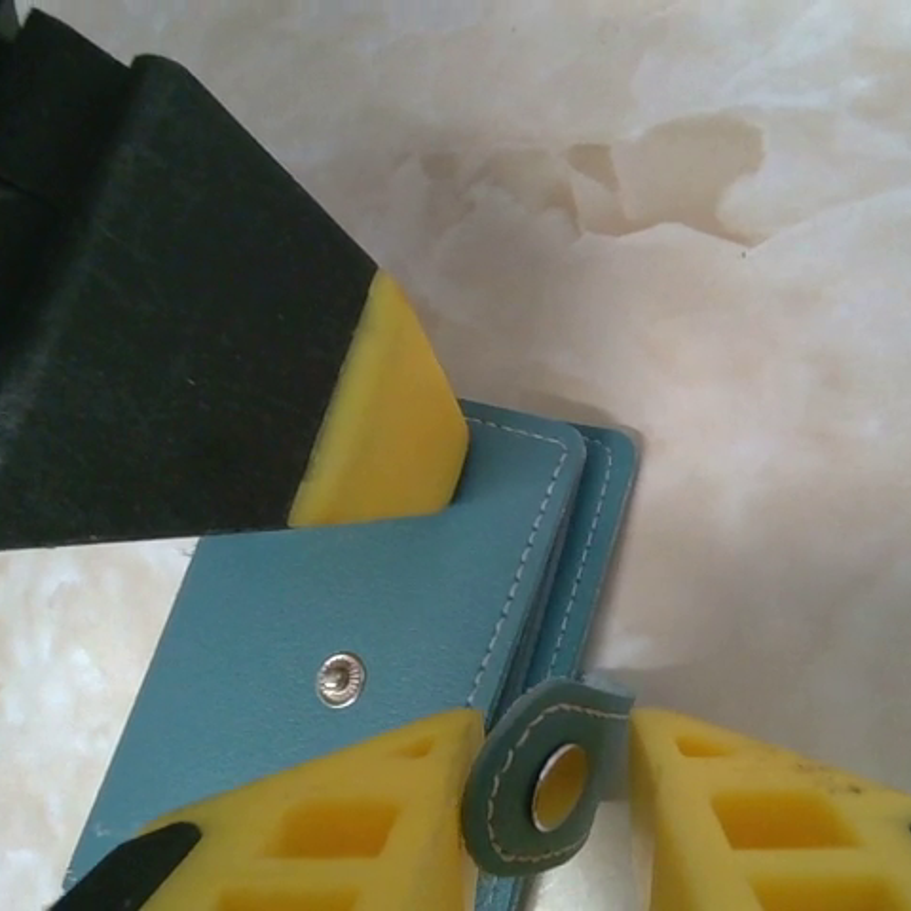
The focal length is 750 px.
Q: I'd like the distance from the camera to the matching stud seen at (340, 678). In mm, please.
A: ~123 millimetres
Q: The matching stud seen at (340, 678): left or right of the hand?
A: left
